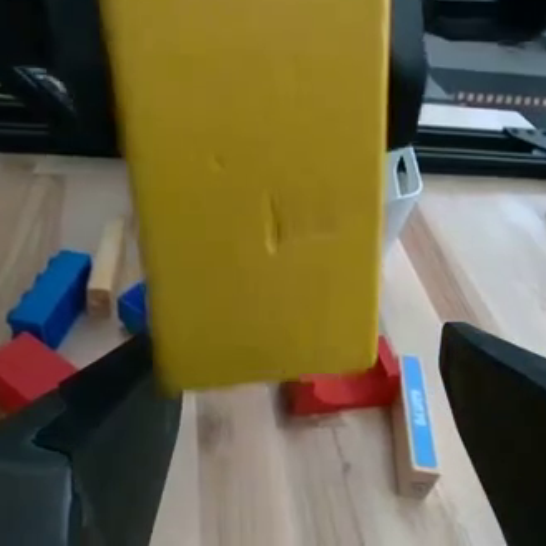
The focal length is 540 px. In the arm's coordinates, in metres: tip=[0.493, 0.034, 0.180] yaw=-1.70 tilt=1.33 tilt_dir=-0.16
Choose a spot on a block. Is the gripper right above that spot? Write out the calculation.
Block: at (246, 165)
Going straight down, the gripper lands at: (321, 341)
Offset right in the picture ≈ -0.018 m
Offset up in the picture ≈ -0.022 m (measured in the arm's xy plane; from this camera angle, the point appears above the landing spot)
Picture right, in the arm's axes = (cos(yaw), sin(yaw)) = (cos(-1.70), sin(-1.70)) = (-0.129, -0.992)
Picture up, in the arm's axes = (-sin(yaw), cos(yaw)) = (0.992, -0.129)
Move = offset right · picture right + offset up · picture up = -0.018 · (-0.129, -0.992) + (-0.022) · (0.992, -0.129) = (-0.020, 0.021) m
New position = tip + move = (0.493, 0.034) + (-0.020, 0.021) = (0.473, 0.055) m
Distance to move = √((-0.020)² + 0.021²) = 0.029 m
Lined up (within 0.02 m)? 0.029 ≥ 0.02, so no
